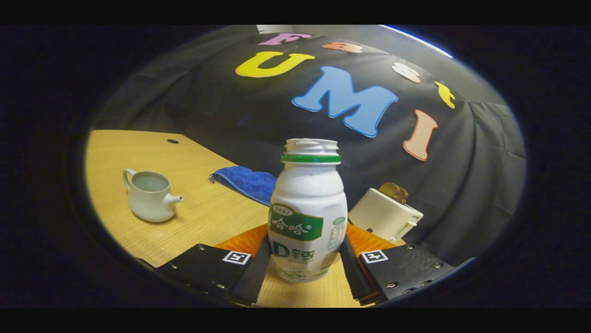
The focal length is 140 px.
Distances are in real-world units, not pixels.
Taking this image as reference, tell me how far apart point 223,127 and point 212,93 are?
0.26 m

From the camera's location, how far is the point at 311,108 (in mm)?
438

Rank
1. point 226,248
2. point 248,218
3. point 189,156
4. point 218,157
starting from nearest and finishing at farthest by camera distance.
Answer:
point 226,248
point 248,218
point 189,156
point 218,157

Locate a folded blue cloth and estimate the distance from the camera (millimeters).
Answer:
[244, 181], 360 millimeters

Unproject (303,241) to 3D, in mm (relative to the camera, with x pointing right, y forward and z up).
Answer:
(5, 87, -50)

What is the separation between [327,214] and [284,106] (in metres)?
0.48

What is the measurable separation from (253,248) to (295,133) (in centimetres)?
44.6

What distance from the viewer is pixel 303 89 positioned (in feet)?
1.37

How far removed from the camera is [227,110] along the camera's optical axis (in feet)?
1.51

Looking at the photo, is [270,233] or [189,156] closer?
[270,233]

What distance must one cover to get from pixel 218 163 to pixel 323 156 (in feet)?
1.50

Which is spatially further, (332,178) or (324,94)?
(324,94)

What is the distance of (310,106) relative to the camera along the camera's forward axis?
0.44 m

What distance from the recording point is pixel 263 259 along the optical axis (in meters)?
0.09

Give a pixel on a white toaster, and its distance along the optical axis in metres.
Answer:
[385, 214], 0.312 metres

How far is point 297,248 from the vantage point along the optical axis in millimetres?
90

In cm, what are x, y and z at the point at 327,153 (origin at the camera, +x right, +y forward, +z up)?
(2.0, 8.9, 1.8)

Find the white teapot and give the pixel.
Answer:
[148,195]

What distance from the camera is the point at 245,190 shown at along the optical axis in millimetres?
336

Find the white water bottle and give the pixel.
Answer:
(307, 218)

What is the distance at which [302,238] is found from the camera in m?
0.09
